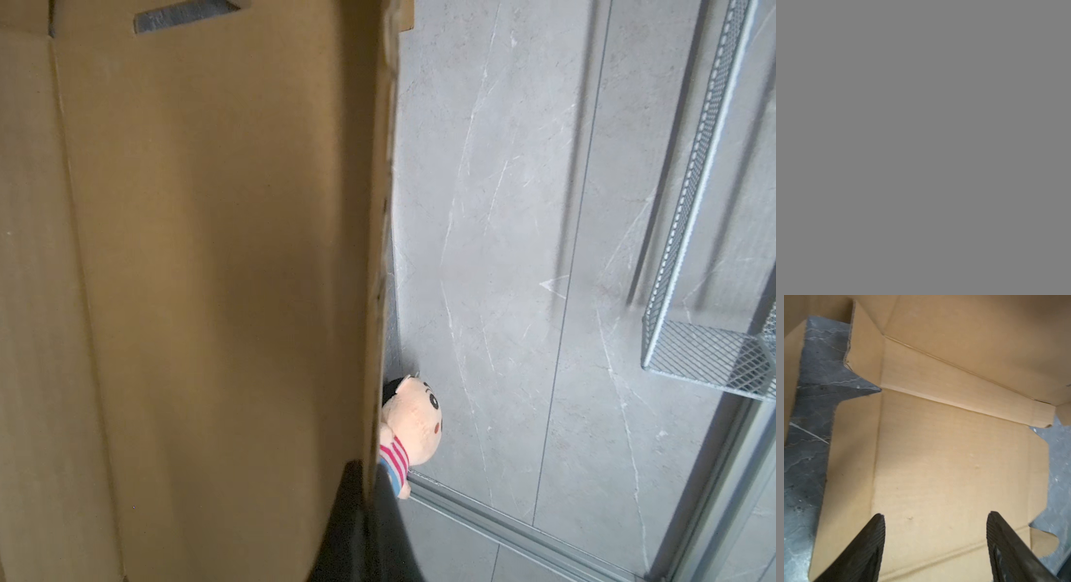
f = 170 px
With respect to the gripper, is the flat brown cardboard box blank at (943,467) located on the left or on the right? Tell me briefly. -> Right, no doubt.
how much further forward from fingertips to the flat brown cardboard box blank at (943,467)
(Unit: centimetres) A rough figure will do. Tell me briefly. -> 10 cm forward.
